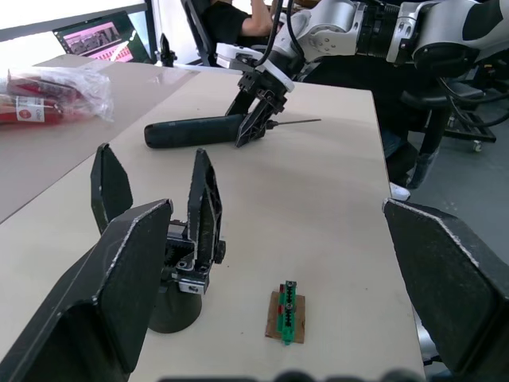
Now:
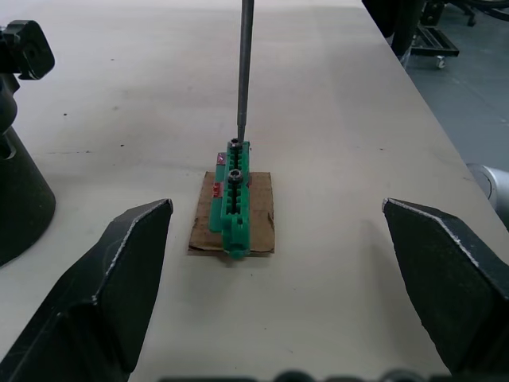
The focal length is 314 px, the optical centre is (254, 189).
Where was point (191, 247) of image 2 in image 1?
[266, 335]
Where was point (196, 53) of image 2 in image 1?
[267, 193]
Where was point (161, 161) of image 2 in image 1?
[249, 280]
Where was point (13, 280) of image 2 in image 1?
[188, 338]
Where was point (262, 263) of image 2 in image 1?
[297, 348]
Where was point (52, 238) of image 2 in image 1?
[201, 319]
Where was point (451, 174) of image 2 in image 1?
[402, 311]
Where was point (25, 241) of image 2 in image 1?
[193, 320]
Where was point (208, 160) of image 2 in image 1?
[274, 283]
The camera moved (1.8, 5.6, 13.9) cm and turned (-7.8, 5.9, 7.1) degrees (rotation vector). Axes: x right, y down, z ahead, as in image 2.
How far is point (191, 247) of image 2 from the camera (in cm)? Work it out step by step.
Match in image 1: (266, 335)
Lens distortion: small
With the camera's turn undone = (266, 335) rotated by (7.8, -5.9, -7.1) degrees = (248, 285)
Disparity in x = 248 - 191 = 57 px
Pixels from centre = 248 - 254 = -6 px
Depth = (focal length * move right - pixels from centre * move ahead) / disparity = (314 * 1.8 - (-6) * 13.9) / 57 = (565.2 - (-83.4)) / 57 = 648.6 / 57 = 11.4 cm
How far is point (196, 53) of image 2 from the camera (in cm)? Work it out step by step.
Match in image 1: (267, 193)
Lens distortion: small
With the camera's turn undone = (267, 193) rotated by (7.8, -5.9, -7.1) degrees = (232, 150)
Disparity in y = 150 - 53 = 97 px
Pixels from centre = 150 - 189 = -39 px
Depth = (focal length * move down - pixels from centre * move ahead) / disparity = (314 * 5.6 - (-39) * 13.9) / 97 = (1758.4 - (-542.1)) / 97 = 2300.5 / 97 = 23.7 cm
